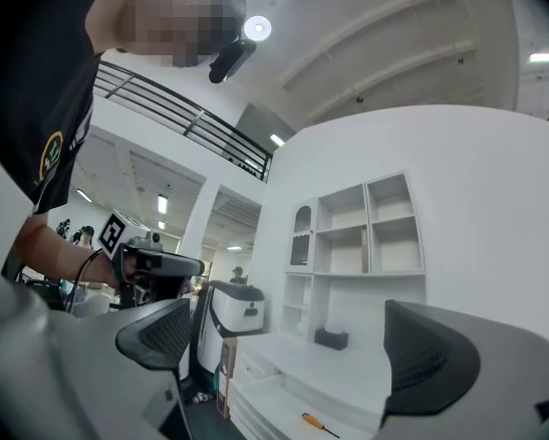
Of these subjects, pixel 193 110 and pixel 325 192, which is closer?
pixel 325 192

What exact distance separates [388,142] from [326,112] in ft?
12.455

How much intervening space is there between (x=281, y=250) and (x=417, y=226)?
130.6 cm

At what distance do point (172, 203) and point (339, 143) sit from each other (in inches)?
136.00

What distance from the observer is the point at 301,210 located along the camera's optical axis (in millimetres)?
1336

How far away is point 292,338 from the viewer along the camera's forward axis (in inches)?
36.39

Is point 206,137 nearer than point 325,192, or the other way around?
point 325,192

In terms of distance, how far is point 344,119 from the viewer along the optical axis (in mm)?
1790

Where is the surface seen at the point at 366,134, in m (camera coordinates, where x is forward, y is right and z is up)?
(1.388, 1.005, 0.968)

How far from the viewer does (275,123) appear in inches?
150.11

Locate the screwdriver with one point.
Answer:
(314, 423)

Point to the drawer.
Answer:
[278,438]

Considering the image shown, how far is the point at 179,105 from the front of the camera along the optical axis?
1936mm

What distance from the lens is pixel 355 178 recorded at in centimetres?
128.1

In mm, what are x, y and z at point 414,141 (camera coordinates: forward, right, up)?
(950, 1217, 720)

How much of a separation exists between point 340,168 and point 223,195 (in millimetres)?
1794

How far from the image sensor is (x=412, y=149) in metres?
0.945

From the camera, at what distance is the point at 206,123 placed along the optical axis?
7.050ft

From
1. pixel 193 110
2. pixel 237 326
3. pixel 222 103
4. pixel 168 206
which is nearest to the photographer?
pixel 237 326
